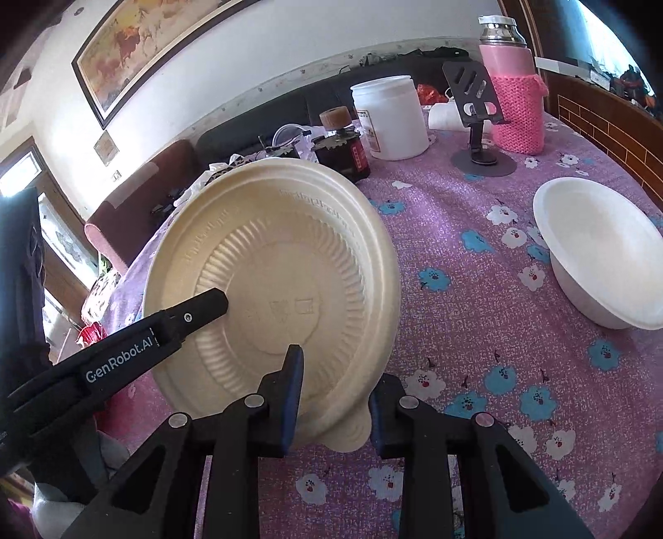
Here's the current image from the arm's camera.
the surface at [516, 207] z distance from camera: 169 mm
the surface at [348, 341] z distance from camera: 123 mm
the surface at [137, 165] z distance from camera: 1631 mm
